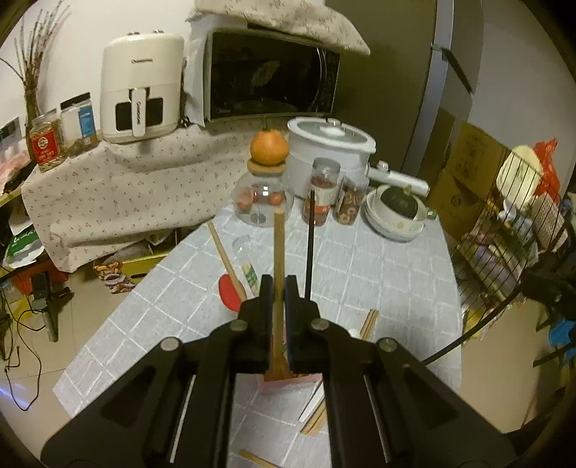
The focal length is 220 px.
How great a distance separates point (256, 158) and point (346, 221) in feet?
0.847

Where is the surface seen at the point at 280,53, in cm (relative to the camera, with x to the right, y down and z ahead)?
(0.6, -47.0, 46.5)

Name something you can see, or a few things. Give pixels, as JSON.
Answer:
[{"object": "wooden utensil handle", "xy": [278, 259]}, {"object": "black stick", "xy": [309, 245]}, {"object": "pink holder", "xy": [288, 380]}]

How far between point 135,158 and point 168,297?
36.8 cm

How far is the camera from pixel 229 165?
65.4 centimetres

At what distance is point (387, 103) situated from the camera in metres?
0.666

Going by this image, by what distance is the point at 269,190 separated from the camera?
1.484 ft

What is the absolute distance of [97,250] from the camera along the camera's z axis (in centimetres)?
48.0

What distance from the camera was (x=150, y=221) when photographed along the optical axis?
1.792 feet

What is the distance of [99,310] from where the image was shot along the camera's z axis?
19.19 inches

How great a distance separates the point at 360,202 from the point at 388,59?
61.2cm

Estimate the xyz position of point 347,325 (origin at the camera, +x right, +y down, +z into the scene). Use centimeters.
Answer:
(11.3, 16.0, 32.3)

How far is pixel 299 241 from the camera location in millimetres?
463

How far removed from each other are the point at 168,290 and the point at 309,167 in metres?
0.396

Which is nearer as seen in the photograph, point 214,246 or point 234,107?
point 214,246

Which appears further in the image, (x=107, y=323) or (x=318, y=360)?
(x=107, y=323)

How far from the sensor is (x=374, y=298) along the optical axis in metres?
0.367

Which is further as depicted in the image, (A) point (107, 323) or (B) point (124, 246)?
(B) point (124, 246)
